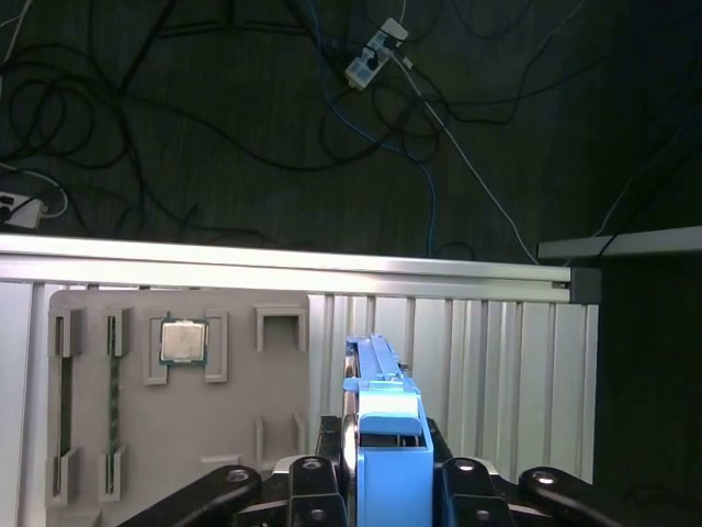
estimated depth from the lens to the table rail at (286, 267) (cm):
38.7
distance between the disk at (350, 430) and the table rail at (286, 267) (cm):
26.6
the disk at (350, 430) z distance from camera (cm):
13.2
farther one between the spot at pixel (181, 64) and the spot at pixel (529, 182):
spot at pixel (529, 182)
